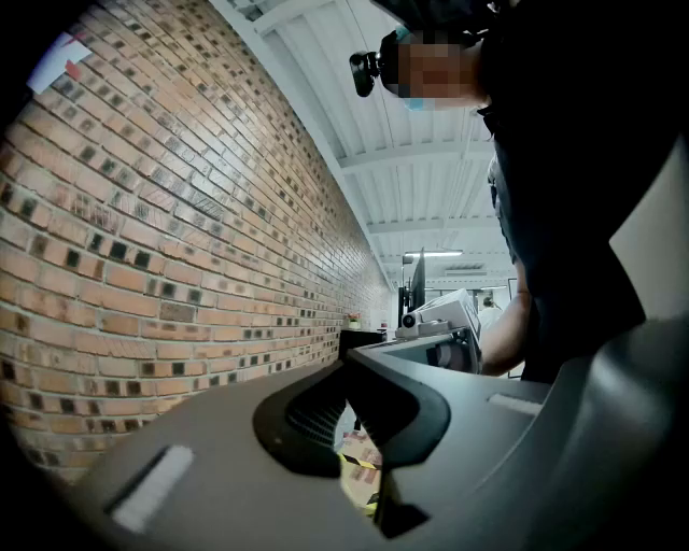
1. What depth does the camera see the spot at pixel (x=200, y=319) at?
Roughly 43.3 cm.
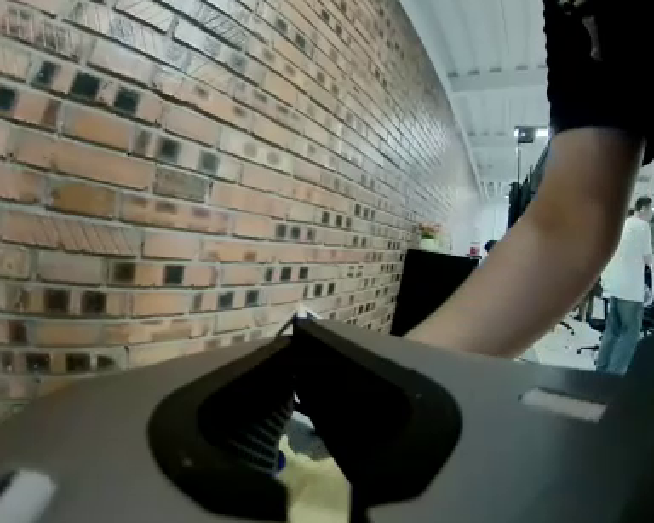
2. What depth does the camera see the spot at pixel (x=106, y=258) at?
Roughly 35.7 cm.
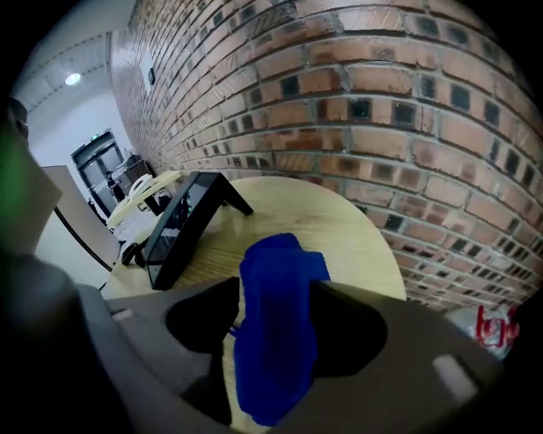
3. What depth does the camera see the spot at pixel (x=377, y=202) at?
Roughly 25.3 cm.
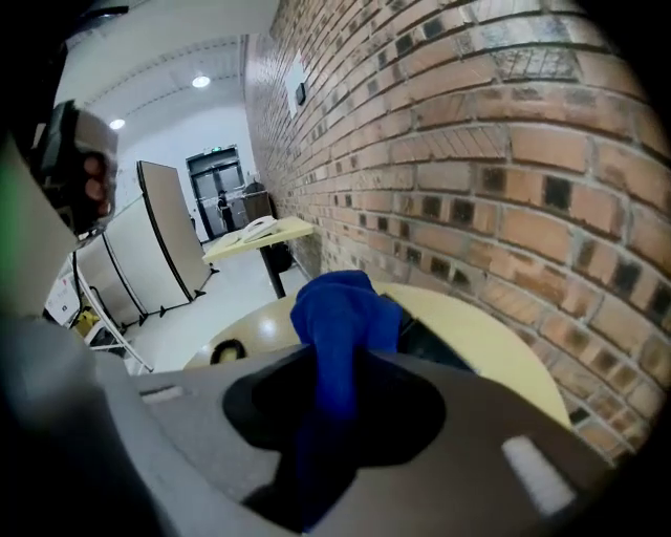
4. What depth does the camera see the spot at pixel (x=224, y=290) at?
Roughly 179.2 cm.
